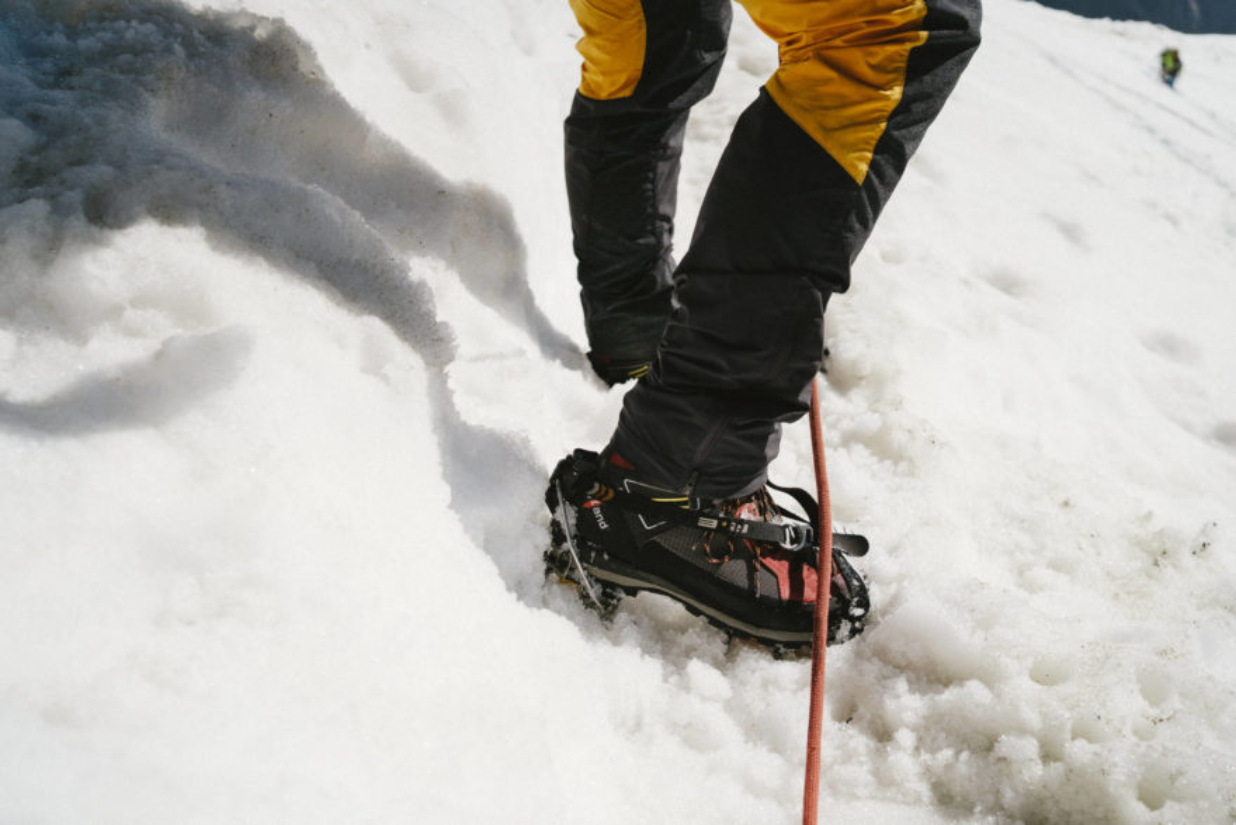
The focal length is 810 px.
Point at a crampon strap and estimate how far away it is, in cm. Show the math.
Location: (731, 524)
Edges: (587, 494), (865, 544)
Size in the image = √((865 − 587)² + (544 − 494)²) = 282 px
True size ≈ 24.8 cm
Distance = focal length × true size ÷ size in the image = 810 × 24.8 ÷ 282 = 71.2 cm
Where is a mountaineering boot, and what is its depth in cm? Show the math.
Location: (700, 551)
Edges: (548, 503), (865, 605)
Size in the image = √((865 − 548)² + (605 − 503)²) = 333 px
True size ≈ 29.1 cm
Distance = focal length × true size ÷ size in the image = 810 × 29.1 ÷ 333 = 70.8 cm
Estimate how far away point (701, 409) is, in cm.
64.8
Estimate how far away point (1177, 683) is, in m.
0.67
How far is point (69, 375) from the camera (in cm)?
57.1
